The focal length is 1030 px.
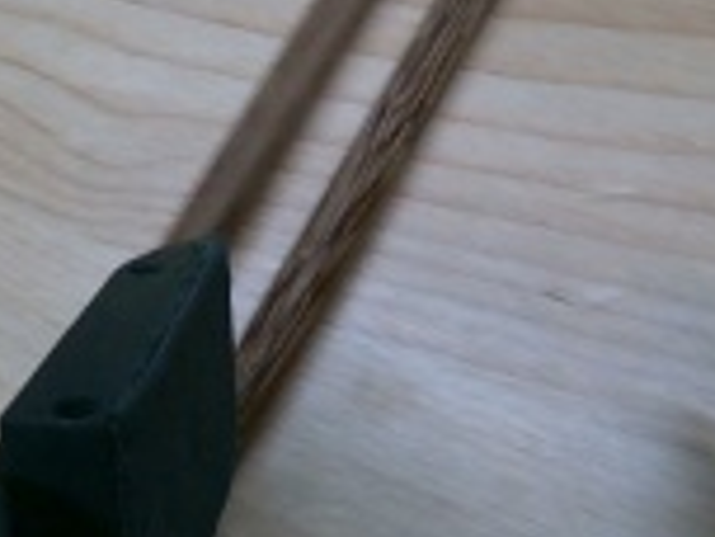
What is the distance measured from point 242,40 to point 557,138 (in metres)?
0.047

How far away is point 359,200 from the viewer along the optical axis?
0.130 meters

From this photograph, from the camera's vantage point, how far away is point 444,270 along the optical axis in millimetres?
124

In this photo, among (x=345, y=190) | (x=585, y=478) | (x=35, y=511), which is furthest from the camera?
(x=345, y=190)

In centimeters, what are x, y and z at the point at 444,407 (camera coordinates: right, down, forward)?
(1.0, 1.6, 11.5)

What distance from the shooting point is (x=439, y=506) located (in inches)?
4.30

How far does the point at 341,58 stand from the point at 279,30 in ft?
0.034

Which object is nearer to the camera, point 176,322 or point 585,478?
point 176,322

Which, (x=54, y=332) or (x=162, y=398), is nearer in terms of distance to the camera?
(x=162, y=398)

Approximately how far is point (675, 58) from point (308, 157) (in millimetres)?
53

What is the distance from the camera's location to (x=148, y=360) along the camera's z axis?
0.245 feet

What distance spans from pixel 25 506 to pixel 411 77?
0.088 m

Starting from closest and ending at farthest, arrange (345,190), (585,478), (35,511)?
(35,511), (585,478), (345,190)

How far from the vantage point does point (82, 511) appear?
68 mm

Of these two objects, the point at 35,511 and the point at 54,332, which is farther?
the point at 54,332

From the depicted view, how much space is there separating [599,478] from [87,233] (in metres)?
0.069

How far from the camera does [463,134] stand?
0.135 m

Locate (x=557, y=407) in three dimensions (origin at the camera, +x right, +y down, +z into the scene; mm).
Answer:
(23, 16, 114)

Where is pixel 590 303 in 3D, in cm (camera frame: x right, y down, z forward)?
(2.8, 0.4, 12.1)

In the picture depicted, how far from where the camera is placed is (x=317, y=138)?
13.6cm

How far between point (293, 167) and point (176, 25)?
0.031m

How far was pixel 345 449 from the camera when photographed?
0.372 ft

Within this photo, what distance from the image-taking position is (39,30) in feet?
0.491
